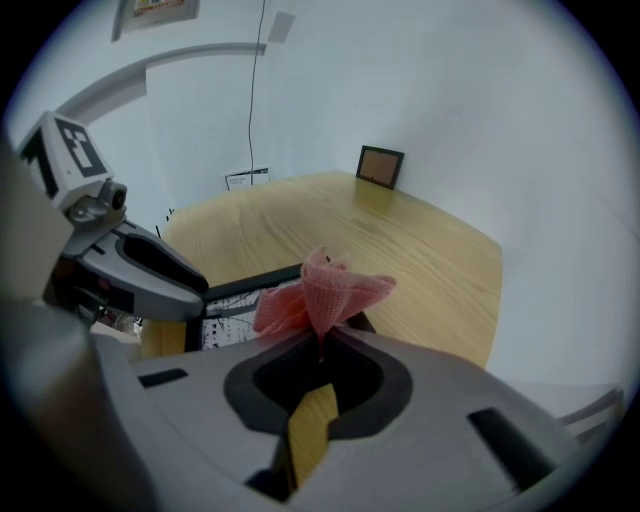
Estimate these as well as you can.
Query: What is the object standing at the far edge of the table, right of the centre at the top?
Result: It is a small dark frame with a brown panel.
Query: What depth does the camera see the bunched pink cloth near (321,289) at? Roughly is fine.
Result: Approximately 96 millimeters
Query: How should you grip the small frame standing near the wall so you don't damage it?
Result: Gently, by its outer edges.
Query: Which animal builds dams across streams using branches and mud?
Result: The beaver.
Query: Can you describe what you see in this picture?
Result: A gripper holds a bunched pink cloth over a dark-framed item on a light wooden table, with another gripper on the left and a small dark frame standing near a white wall.
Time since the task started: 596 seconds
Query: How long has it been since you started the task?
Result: It has been 596 seconds since I started the task.
